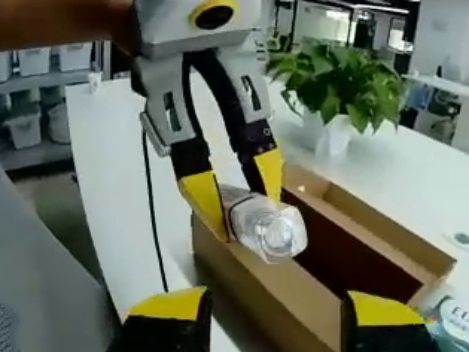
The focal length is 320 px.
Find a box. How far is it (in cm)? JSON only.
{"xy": [358, 248], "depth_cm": 39.2}
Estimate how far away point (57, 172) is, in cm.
202.8
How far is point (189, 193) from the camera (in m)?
0.183
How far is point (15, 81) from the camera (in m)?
1.572
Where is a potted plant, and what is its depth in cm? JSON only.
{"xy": [344, 90], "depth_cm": 76.1}
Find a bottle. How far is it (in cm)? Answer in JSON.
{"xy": [265, 225], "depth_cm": 15.7}
